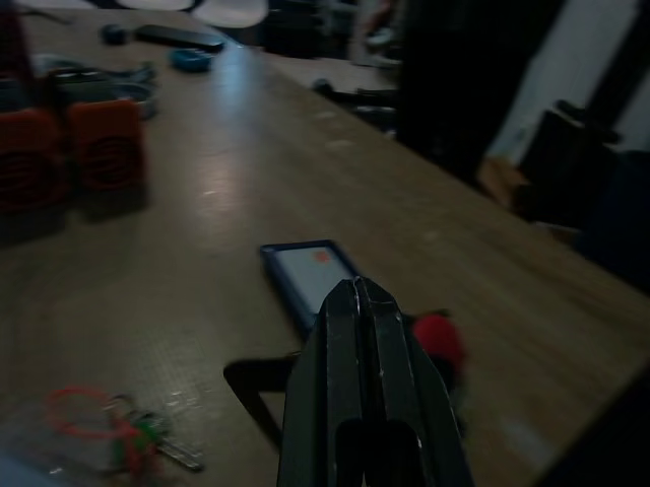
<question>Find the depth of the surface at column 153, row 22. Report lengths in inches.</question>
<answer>32.8 in</answer>
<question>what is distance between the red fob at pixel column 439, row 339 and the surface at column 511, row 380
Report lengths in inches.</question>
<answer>2.6 in</answer>
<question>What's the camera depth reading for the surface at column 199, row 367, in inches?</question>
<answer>9.8 in</answer>
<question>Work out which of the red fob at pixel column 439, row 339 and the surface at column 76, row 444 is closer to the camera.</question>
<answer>the surface at column 76, row 444</answer>
